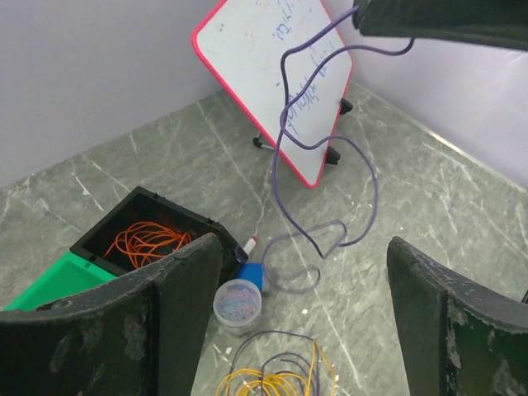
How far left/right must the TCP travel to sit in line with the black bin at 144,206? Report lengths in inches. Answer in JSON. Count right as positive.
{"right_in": -9.6}

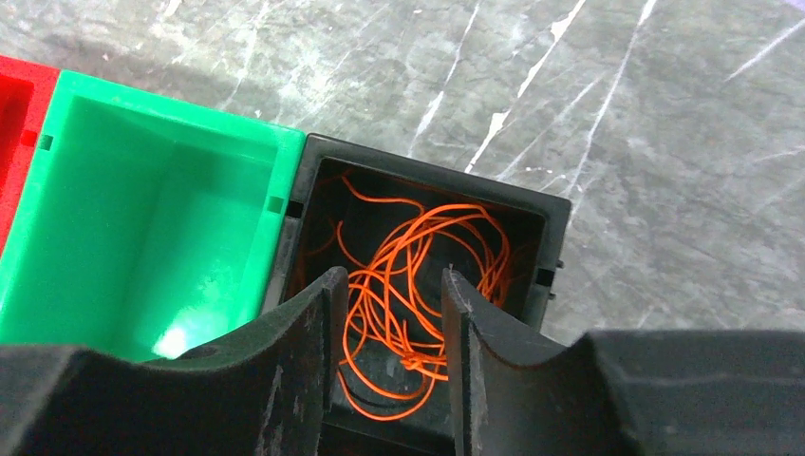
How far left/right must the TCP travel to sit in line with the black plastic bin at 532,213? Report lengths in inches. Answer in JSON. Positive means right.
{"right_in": 2.3}

